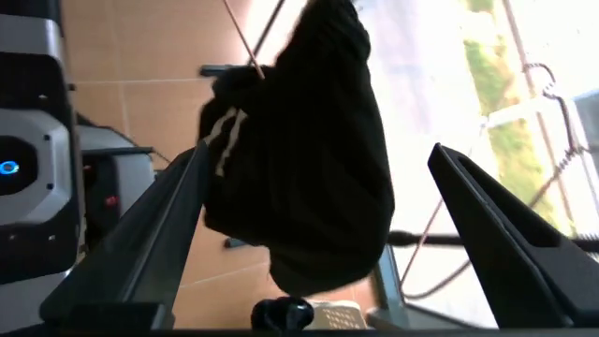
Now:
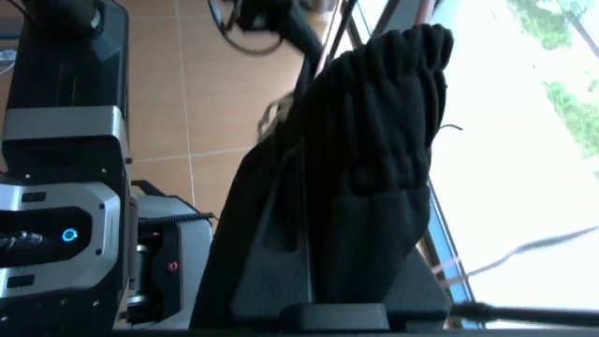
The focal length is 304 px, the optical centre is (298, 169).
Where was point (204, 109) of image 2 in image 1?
[136, 30]
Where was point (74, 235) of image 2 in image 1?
[15, 168]
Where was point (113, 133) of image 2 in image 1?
[50, 53]
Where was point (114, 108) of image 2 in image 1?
[49, 22]
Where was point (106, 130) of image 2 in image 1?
[41, 49]
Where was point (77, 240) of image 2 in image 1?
[19, 173]
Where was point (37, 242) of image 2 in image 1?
out of view
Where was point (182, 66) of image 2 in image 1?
out of view
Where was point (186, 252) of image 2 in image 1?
[125, 187]
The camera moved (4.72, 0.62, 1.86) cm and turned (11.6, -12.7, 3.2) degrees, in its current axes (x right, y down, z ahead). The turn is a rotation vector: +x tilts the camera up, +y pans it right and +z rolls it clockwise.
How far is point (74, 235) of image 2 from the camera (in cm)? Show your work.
Match in image 1: (15, 168)
Lens distortion: too large to triangulate
Estimated depth ≈ 40.6 cm
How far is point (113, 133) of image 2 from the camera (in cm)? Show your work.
Match in image 1: (50, 53)
Lens distortion: small
With the camera's turn undone = (50, 53) rotated by (-11.6, 12.7, -3.2) degrees = (151, 140)
Parallax in x = 151 - 113 = 38 px
Pixels from centre = 151 - 298 = -147 px
Depth = (focal length × move right - pixels from centre × move ahead) / parallax = (304 × 4.72 - (-147) × 1.86) / 38 = (1434.88 - (-273.42)) / 38 = 1708.3 / 38 = 45.0 cm
